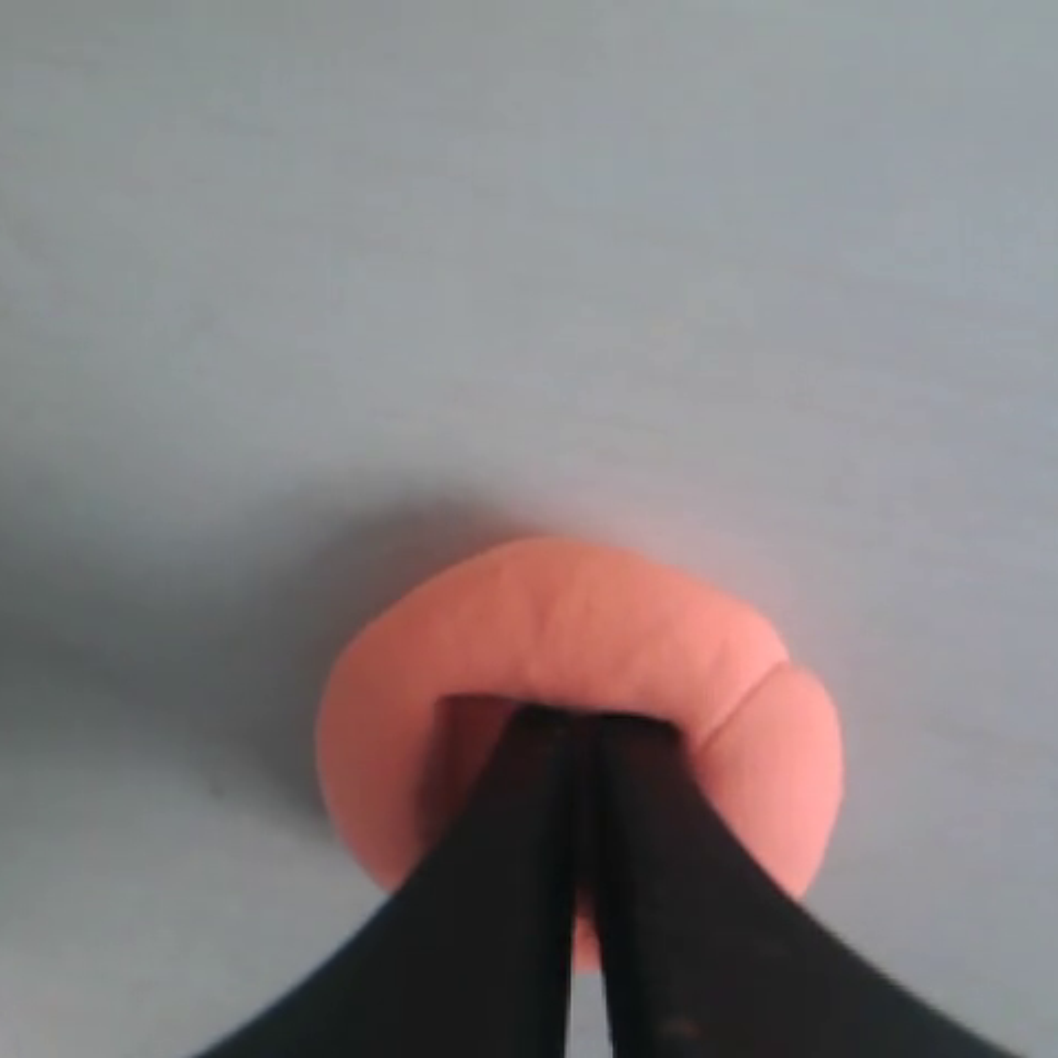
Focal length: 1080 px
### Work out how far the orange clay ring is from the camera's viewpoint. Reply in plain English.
I'd say 118mm.

